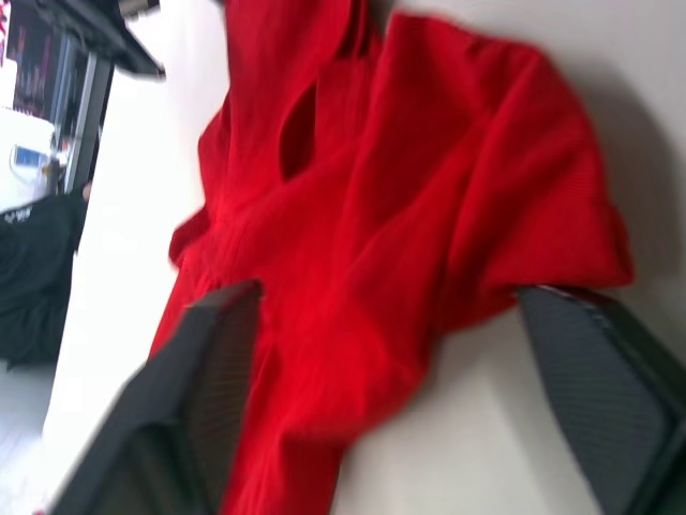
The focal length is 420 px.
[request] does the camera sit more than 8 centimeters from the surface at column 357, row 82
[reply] Yes
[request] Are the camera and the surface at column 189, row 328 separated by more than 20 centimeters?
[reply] No
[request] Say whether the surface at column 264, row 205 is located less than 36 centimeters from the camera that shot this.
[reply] Yes
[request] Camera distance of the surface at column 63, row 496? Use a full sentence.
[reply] Seen from the camera, the surface at column 63, row 496 lies at a depth of 5.2 centimeters.
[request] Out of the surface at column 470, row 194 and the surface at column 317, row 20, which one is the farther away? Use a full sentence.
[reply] From the camera's viewpoint, the farther of the surface at column 470, row 194 and the surface at column 317, row 20 is the surface at column 317, row 20.
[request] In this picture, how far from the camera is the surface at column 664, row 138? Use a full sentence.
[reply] The distance between the lens and the surface at column 664, row 138 is 8.7 centimeters.
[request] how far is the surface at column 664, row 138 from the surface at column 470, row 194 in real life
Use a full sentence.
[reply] The direct distance between the surface at column 470, row 194 and the surface at column 664, row 138 works out to 4.1 centimeters.
